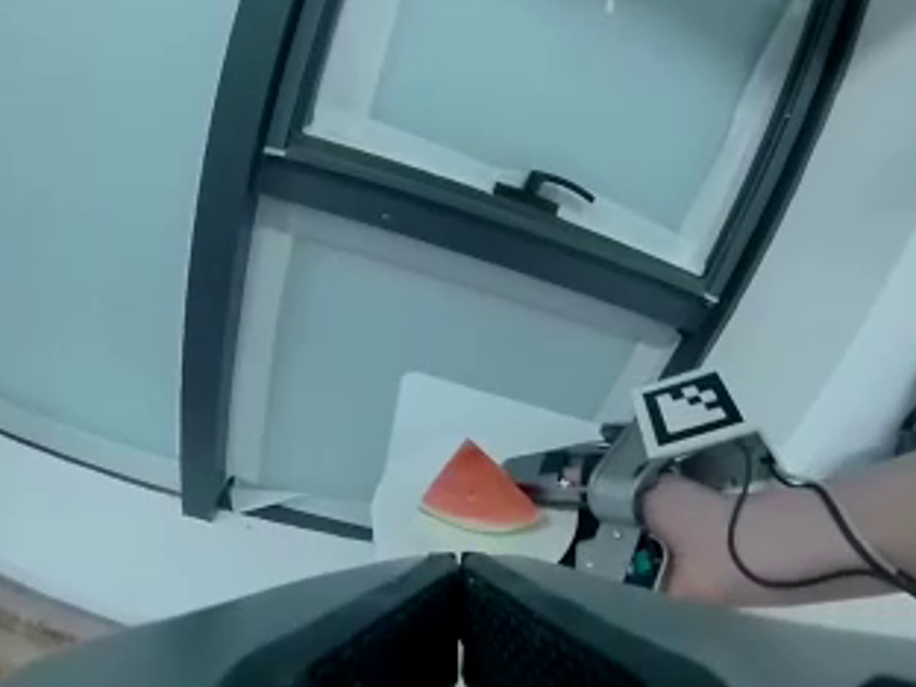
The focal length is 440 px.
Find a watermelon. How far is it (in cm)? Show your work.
Location: (477, 491)
Edges: (443, 468), (507, 532)
Apparent size = √((507 - 443)² + (532 - 468)²) = 91 px
Real size ≈ 6.2 cm
Depth = focal length × real size / apparent size = 440 × 6.2 / 91 = 30.0 cm
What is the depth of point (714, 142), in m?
0.697
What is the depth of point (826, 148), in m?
0.593
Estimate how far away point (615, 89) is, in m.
0.658
